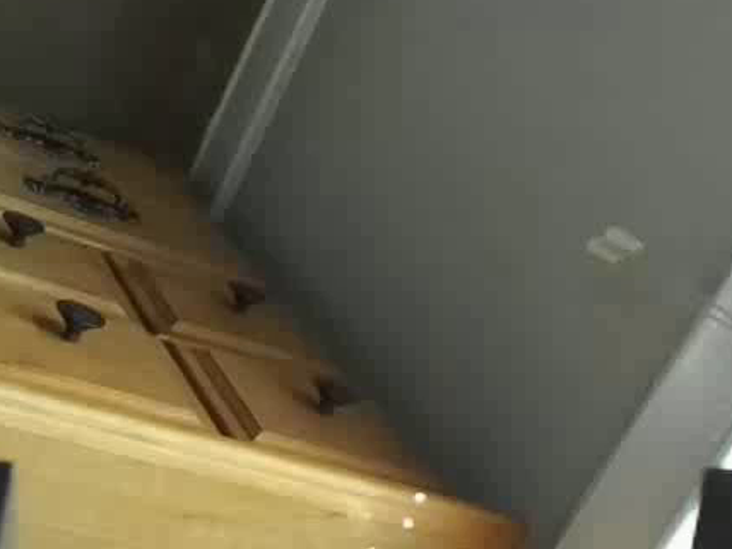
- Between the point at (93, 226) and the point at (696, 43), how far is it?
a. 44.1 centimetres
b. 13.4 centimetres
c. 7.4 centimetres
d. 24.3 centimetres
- a
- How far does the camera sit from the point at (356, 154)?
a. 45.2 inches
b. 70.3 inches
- a
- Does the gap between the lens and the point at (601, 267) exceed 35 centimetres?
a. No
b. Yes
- b
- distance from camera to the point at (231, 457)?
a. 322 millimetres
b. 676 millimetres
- b
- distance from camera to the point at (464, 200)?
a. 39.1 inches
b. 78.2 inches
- a
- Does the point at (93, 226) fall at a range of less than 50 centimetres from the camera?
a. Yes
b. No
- b
